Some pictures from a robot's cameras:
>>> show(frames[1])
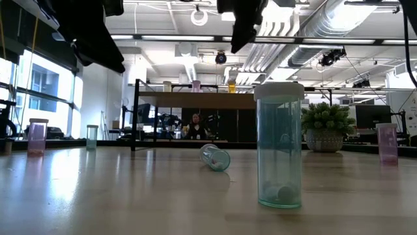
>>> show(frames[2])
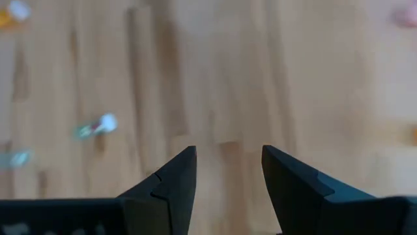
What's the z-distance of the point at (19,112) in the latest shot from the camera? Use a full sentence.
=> Looking through the camera, the point at (19,112) in the latest shot is about 36.0 cm away.
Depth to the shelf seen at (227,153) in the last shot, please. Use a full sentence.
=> Looking through the camera, the shelf seen at (227,153) in the last shot is about 33.9 cm away.
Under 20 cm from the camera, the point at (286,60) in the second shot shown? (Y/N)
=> N
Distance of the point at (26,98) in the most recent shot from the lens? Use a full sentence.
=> The photo places the point at (26,98) in the most recent shot at a depth of 36.1 cm.
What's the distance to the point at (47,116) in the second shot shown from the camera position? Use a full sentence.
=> Looking through the camera, the point at (47,116) in the second shot shown is about 35.7 cm away.
